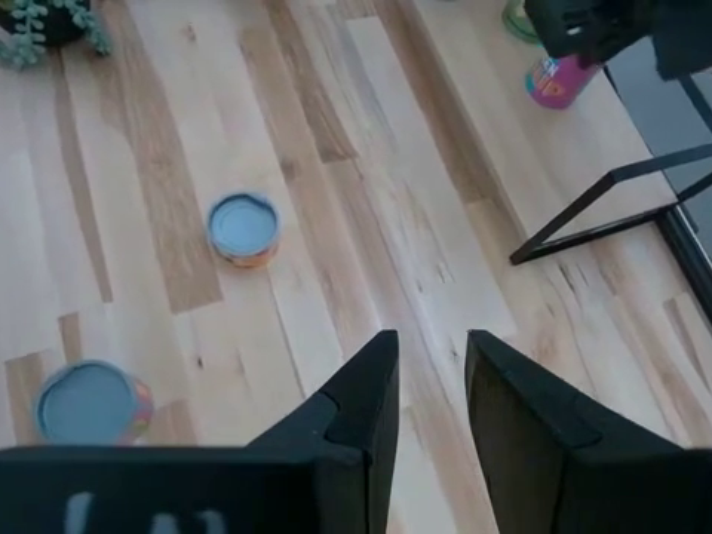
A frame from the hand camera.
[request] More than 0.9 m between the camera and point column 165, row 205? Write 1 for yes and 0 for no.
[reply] 0
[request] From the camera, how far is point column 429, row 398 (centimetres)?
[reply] 44.5 cm
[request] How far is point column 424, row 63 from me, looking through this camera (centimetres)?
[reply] 58.3 cm
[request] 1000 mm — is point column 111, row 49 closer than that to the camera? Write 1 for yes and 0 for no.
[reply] 1
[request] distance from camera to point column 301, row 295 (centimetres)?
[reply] 46.4 cm
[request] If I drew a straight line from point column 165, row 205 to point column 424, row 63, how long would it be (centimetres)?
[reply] 34.6 cm
